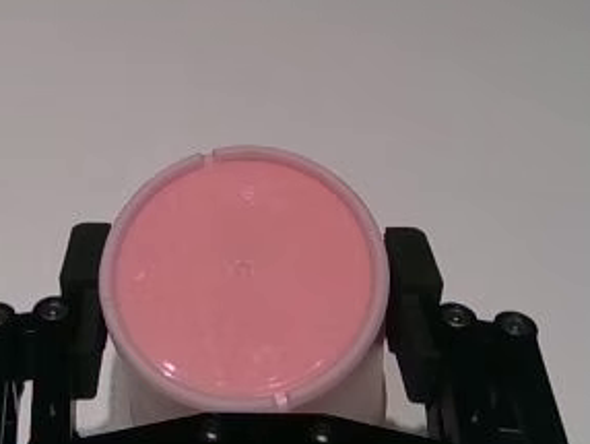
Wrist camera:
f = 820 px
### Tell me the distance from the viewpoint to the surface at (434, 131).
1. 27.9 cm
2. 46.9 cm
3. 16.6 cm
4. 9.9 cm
1

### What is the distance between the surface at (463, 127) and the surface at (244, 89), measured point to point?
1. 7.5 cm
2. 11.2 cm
1

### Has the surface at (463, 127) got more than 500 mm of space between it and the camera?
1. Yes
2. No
2

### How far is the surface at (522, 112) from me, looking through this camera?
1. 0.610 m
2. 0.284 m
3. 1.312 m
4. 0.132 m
2

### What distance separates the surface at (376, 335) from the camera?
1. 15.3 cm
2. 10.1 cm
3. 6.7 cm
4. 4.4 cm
1

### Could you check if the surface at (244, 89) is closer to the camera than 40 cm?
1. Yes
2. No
1

